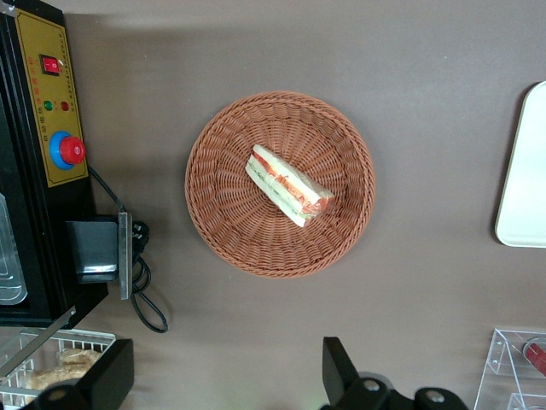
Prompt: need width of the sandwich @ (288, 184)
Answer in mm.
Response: For the sandwich @ (288, 184), the width is 56 mm.

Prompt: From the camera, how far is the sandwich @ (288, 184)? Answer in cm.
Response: In camera coordinates, the sandwich @ (288, 184) has a depth of 45.7 cm.

